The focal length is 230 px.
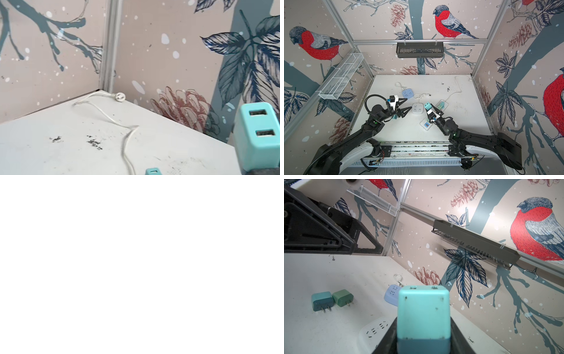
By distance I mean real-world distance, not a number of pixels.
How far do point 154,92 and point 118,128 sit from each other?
0.24 meters

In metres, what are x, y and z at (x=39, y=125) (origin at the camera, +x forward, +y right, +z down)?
(0.624, -0.263, 0.096)

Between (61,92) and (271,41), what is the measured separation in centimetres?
65.3

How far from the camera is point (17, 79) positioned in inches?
25.81

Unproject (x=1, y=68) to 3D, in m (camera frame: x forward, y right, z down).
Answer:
(0.611, -0.345, -0.043)

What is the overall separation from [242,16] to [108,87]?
0.55 meters

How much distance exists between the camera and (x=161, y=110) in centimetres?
86.2

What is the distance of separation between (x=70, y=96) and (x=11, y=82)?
0.707 feet

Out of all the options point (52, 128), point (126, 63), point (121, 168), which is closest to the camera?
point (121, 168)

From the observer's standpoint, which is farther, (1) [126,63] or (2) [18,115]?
(1) [126,63]

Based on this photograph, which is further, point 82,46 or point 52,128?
point 82,46

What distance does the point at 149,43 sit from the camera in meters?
0.83

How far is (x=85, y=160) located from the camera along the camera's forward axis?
51.9 centimetres

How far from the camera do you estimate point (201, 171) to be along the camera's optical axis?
1.793ft

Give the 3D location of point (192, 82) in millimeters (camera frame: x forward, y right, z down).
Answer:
(770, 177, -12)

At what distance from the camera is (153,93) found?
2.837 ft

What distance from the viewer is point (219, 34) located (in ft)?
2.26

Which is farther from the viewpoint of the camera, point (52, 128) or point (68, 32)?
point (68, 32)

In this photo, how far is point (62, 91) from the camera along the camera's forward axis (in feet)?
2.62

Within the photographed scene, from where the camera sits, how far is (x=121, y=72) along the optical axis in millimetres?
928

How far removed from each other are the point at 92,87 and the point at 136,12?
1.016ft

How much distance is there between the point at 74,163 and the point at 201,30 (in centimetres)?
50.2

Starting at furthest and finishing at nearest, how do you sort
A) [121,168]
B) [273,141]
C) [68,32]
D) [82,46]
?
[82,46]
[68,32]
[121,168]
[273,141]
